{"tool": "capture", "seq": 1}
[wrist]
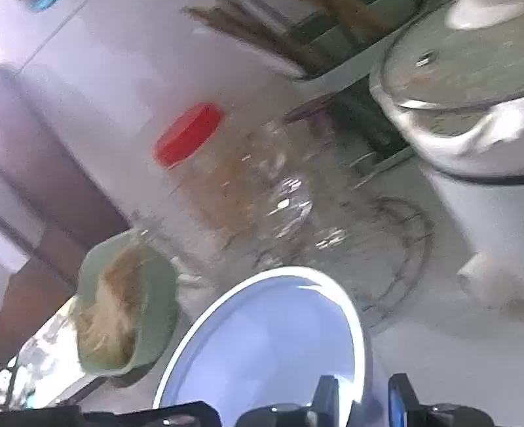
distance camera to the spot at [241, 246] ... 51.1 cm
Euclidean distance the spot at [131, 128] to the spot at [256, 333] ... 46.9 cm
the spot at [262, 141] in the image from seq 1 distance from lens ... 45.6 cm
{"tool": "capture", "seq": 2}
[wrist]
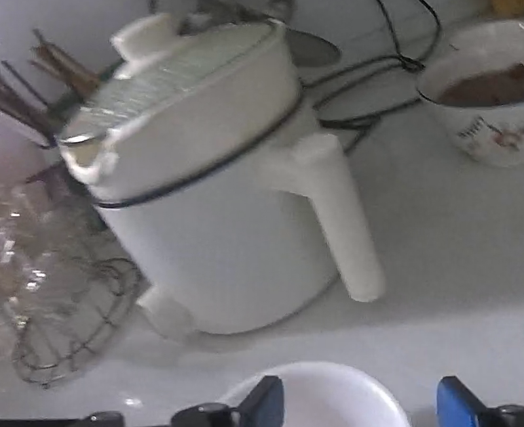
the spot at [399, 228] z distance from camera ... 37.4 cm
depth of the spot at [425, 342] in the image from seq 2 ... 27.6 cm
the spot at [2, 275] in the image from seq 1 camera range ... 53.5 cm
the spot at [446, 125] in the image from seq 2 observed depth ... 37.2 cm
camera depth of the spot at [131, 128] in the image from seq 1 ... 59.6 cm
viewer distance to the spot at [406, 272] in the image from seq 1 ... 40.1 cm
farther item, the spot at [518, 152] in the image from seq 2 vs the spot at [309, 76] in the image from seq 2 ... the spot at [309, 76] in the image from seq 2
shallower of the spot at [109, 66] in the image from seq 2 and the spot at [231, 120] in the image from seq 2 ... the spot at [231, 120] in the image from seq 2
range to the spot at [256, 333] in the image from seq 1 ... 18.5 cm
